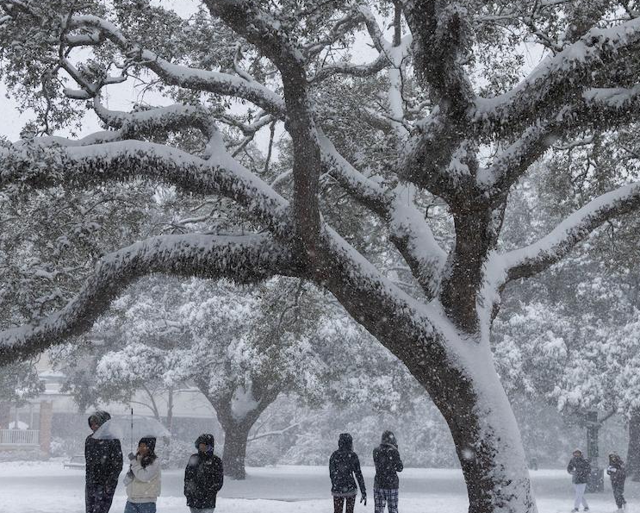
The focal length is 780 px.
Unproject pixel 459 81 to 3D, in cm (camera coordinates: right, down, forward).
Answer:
(141, -176, 785)

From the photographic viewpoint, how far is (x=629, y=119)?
830 cm

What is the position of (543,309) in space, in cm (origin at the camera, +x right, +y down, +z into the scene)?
(846, 202, 2901)

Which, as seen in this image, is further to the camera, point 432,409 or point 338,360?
point 432,409

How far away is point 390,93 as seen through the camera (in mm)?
13336

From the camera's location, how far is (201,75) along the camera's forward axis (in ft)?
38.6

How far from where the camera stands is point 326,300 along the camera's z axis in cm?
2367

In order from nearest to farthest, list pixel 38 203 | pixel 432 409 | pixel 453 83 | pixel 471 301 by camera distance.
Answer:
1. pixel 453 83
2. pixel 471 301
3. pixel 38 203
4. pixel 432 409

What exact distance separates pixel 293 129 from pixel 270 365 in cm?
1337

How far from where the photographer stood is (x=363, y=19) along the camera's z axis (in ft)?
44.5

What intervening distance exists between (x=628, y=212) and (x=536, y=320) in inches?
716

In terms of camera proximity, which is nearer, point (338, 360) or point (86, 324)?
point (86, 324)

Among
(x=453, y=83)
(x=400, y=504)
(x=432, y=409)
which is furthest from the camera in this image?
(x=432, y=409)

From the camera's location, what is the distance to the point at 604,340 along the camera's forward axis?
90.9 feet

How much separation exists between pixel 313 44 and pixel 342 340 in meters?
15.4

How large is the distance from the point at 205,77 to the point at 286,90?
13.2 feet

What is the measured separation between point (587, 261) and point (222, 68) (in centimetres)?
1938

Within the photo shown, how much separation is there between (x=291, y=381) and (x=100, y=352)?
35.8 ft

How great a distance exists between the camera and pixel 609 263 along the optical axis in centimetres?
1533

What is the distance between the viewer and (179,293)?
2986 centimetres

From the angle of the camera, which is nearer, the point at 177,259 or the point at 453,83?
the point at 453,83

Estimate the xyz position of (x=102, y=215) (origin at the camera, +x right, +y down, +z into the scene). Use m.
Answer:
(-3.55, -0.67, 12.95)

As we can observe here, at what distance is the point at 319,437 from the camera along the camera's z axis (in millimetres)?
51703
